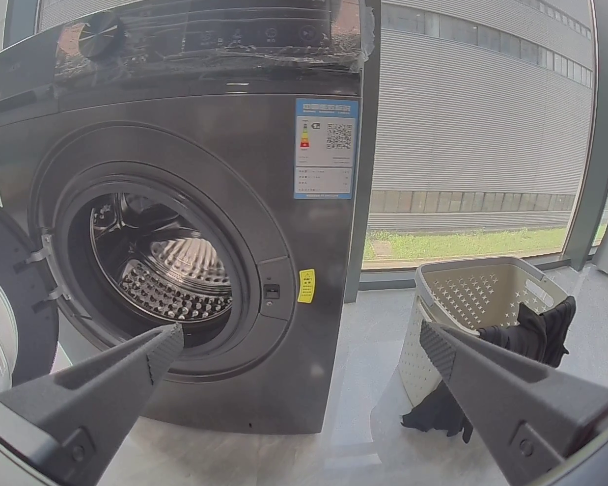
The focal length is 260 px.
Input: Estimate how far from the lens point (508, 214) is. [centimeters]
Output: 109.5 centimetres
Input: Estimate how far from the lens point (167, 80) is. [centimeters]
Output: 21.6 centimetres
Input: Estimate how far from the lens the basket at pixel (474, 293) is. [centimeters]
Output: 70.4 centimetres
